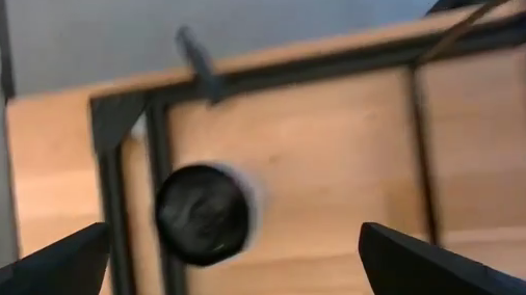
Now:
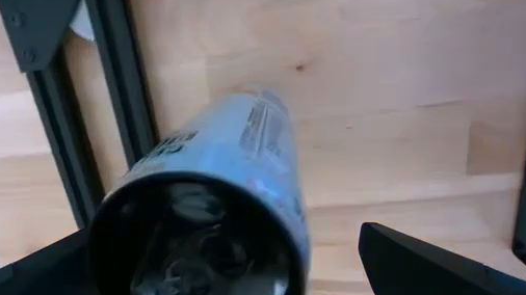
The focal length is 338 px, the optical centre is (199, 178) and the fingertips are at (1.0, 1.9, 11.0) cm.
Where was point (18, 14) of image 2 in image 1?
[102, 121]
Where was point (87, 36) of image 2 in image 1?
[138, 138]
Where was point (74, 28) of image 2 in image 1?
[131, 132]
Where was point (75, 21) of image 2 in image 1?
[133, 128]
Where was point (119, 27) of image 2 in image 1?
[161, 132]
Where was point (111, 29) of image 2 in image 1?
[157, 133]
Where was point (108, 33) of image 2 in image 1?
[155, 135]
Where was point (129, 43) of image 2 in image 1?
[165, 141]
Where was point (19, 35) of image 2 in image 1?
[98, 133]
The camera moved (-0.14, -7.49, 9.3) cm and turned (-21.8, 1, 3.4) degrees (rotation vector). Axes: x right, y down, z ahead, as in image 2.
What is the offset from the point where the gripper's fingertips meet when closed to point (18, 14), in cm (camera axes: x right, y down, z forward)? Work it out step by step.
Match in image 1: (102, 121)
Lens distortion: small
With the camera's turn undone = (102, 121) rotated by (21.8, -1, -3.4) degrees = (72, -21)
Shift in x = 72 - 18 = 54 px
Pixels from centre = 72 - 199 = -127 px
Depth = (focal length × move right - pixels from centre × move ahead) / shift = (338 × (-0.14) - (-127) × 9.3) / 54 = (-47.32 - (-1181.1)) / 54 = 1133.78 / 54 = 21.0 cm
Right of the camera ≈ -11.5 cm
Down from the camera ≈ -10.3 cm
From the fingertips = (right, down, depth) - fingertips = (-11.5, -10.3, 21.0) - (1.0, 1.9, 11.0) = (-12.5, -12.2, 10.0) cm
Between the fingers? no
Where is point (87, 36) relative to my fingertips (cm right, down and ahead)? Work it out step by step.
Match in image 1: (138, 138)
Lens distortion: small
With the camera's turn undone = (138, 138) rotated by (21.8, -1, -3.4) degrees = (117, -2)
Shift in y = -2 - 36 = -38 px
Pixels from centre = -2 - 178 = -180 px
Depth = (focal length × move down - pixels from centre × move ahead) / shift = (338 × (-7.49) - (-180) × 9.3) / (-38) = (-2531.62 - (-1674)) / (-38) = -857.62 / (-38) = 22.6 cm
Right of the camera = (x - centre x) × depth / focal length = (87 - 199) × 22.6 / 338 = -7.5 cm
Down from the camera = (y - centre y) × depth / focal length = (36 - 178) × 22.6 / 338 = -9.5 cm
From the fingertips = (right, down, depth) - fingertips = (-7.5, -9.5, 22.6) - (1.0, 1.9, 11.0) = (-8.5, -11.4, 11.6) cm
Between the fingers? no
